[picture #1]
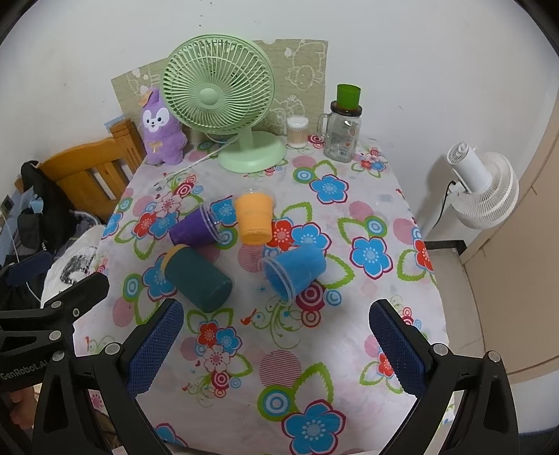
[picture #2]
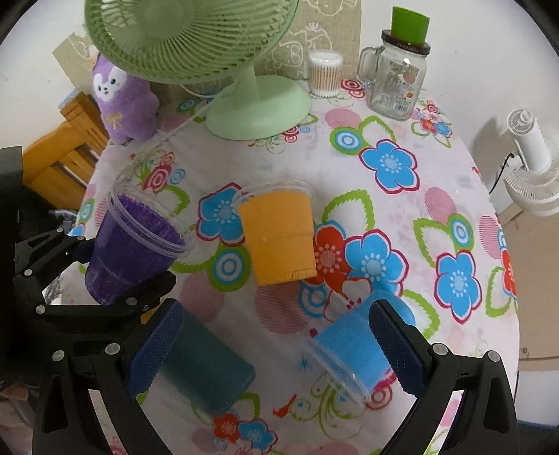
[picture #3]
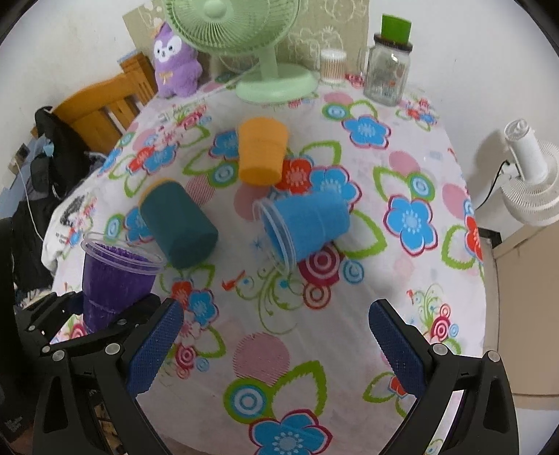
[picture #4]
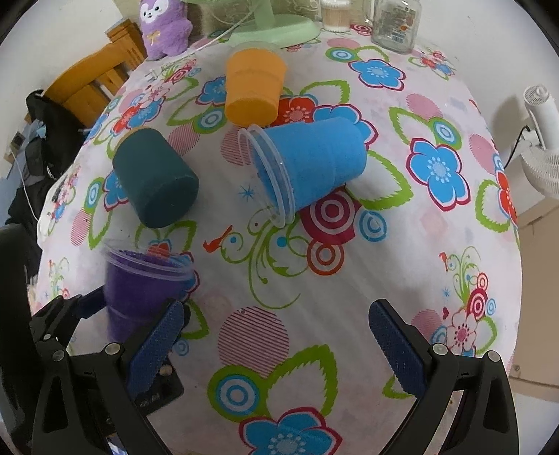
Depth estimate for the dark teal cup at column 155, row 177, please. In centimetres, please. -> 16 centimetres
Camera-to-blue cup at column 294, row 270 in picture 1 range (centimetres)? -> 29 centimetres
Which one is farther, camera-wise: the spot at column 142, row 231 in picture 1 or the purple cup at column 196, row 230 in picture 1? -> The spot at column 142, row 231 in picture 1
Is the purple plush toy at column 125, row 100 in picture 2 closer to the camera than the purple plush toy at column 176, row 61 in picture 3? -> Yes
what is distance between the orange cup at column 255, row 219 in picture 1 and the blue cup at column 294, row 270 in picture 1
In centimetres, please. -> 11 centimetres
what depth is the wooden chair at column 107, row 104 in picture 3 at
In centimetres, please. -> 51 centimetres
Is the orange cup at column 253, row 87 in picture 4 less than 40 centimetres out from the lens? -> Yes
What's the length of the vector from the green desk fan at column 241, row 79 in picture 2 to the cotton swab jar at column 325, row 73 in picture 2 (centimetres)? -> 13 centimetres
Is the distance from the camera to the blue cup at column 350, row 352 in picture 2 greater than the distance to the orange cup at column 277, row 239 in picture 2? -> No
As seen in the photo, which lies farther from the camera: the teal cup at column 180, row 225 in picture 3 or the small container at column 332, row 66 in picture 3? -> The small container
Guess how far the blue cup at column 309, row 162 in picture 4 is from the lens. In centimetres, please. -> 14 centimetres
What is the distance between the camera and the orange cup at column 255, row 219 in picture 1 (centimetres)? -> 36 centimetres
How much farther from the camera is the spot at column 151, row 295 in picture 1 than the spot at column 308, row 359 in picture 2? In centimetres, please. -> 15 centimetres
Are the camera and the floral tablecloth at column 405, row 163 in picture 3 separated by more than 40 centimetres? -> No
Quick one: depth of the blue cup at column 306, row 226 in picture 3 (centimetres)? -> 20 centimetres
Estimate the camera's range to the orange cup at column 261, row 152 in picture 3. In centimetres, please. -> 25 centimetres
